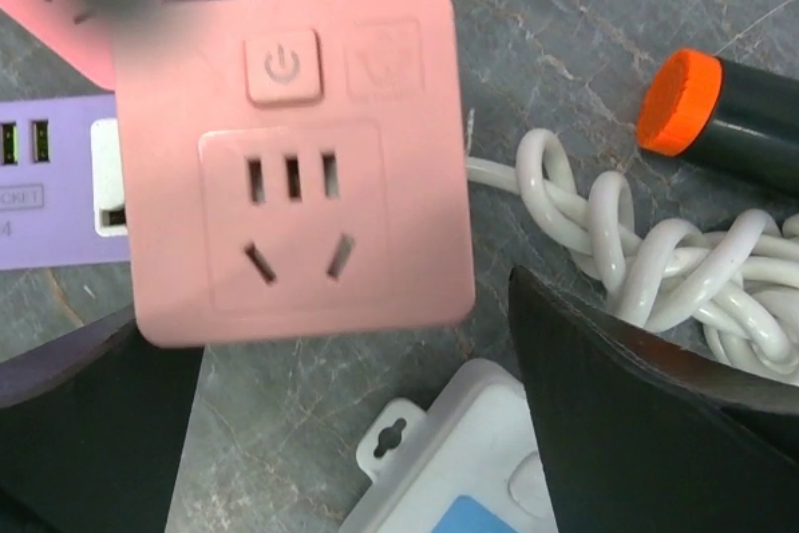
(1) Suppose a radar at the camera lens pinged once. Would the echo off the orange cap at (684, 91) arrive after the echo off the pink cube socket adapter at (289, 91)?
(A) yes
(B) no
Solution: A
(2) From the camera's view, the space between the orange cap at (684, 91) and the pink cube socket adapter lies on which side of the orange cap at (684, 91), left or right?
(A) right
(B) left
Solution: B
(3) Which word, right or left, makes 'the orange cap at (684, 91) is not to the ___ of the gripper' false from the camera's view?
(A) left
(B) right
Solution: B
(4) Starting at the camera, which would the arm touch after the longer straight move, the pink cube socket adapter or the orange cap at (684, 91)?
(A) the orange cap
(B) the pink cube socket adapter
Solution: A
